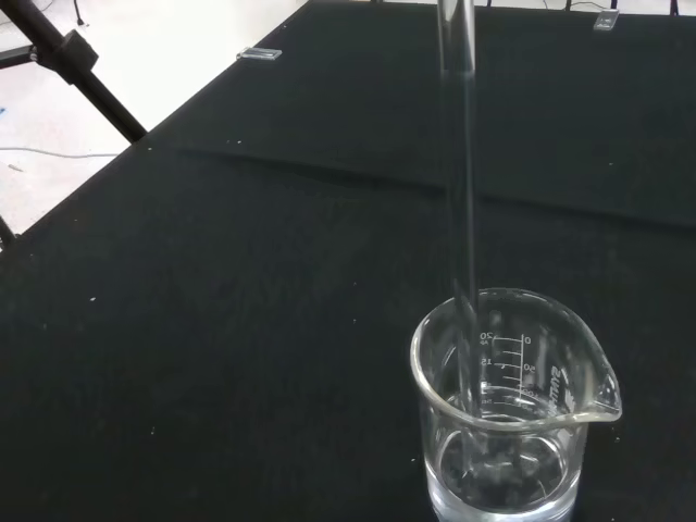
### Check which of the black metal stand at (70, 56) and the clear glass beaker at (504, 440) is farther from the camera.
The black metal stand.

